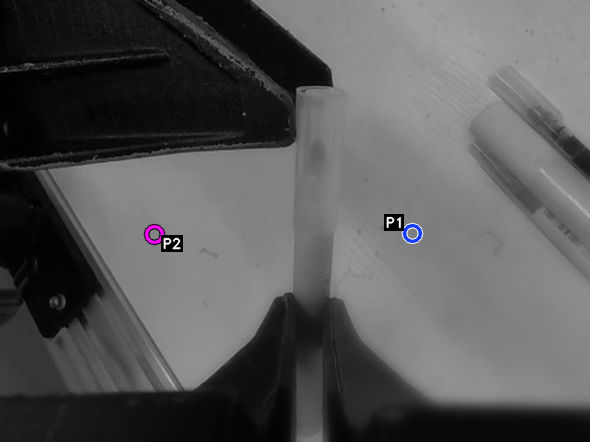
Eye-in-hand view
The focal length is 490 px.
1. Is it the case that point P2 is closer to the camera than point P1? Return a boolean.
False
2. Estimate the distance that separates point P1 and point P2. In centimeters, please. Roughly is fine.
21 centimeters
